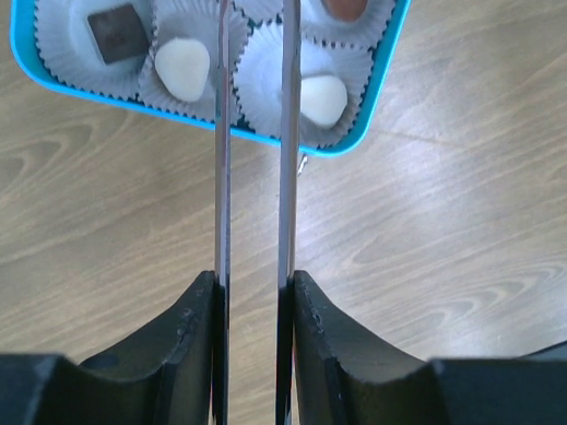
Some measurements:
Which direction, left or right, is a sideways-moving arm going if it passes over the thin metal tweezers located at (220, 378) before the chocolate located at (120, 37)?
left

Towing the chocolate located at (120, 37) and the thin metal tweezers located at (220, 378) away from the lens together, is the thin metal tweezers located at (220, 378) the trailing one?
yes

If the thin metal tweezers located at (220, 378) should be pushed away from the chocolate located at (120, 37), do the fingers go on its right or left side in the camera image?
left

In top-left-origin pixel coordinates, is the y of the thin metal tweezers located at (220, 378) minus the y of the chocolate located at (120, 37) negative or positive?
positive

